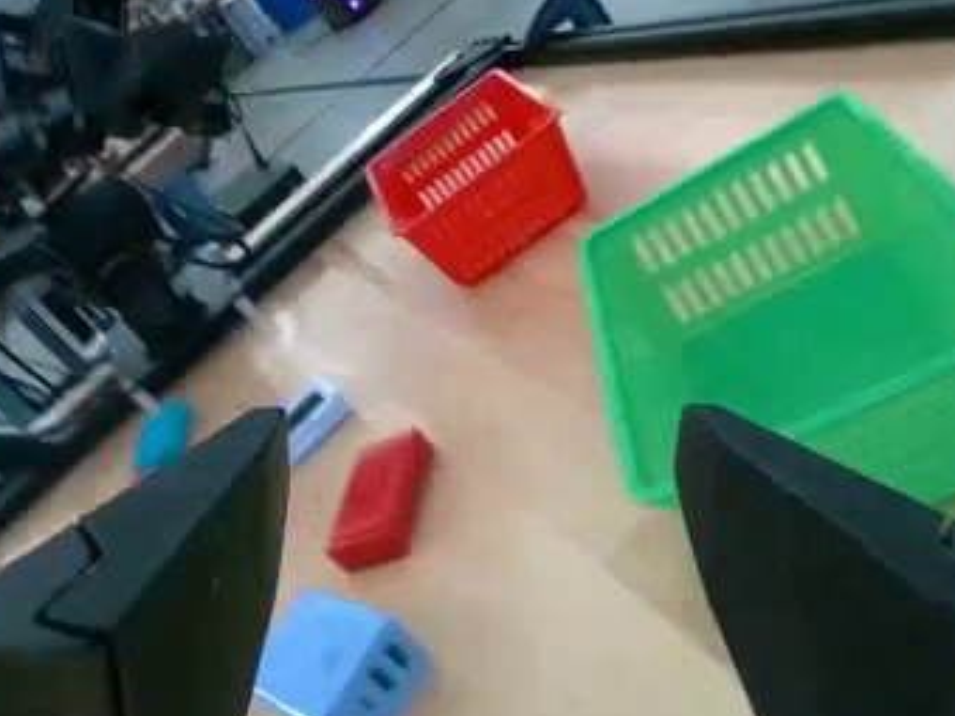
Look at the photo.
direction to move the green basket seen at (815, 294) to reach the red block seen at (376, 517), left or right: left
Vertical direction in the photo, the red block seen at (376, 517) to the green basket seen at (815, 294): up.
